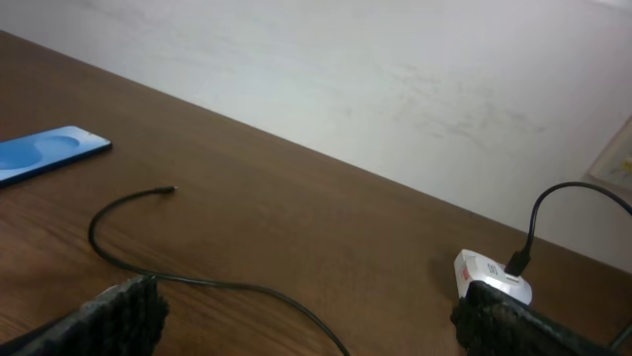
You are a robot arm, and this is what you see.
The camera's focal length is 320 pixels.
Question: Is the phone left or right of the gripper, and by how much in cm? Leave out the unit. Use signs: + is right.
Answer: -33.5

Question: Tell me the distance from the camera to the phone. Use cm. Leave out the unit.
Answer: 37.9

